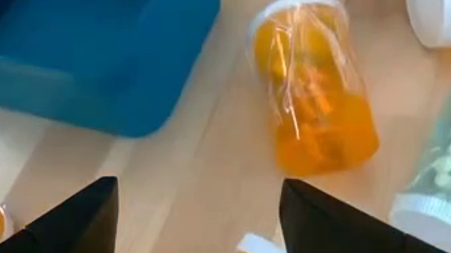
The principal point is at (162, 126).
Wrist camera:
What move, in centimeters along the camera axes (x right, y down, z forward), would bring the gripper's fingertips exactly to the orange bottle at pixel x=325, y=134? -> (5.2, -1.6, 5.3)
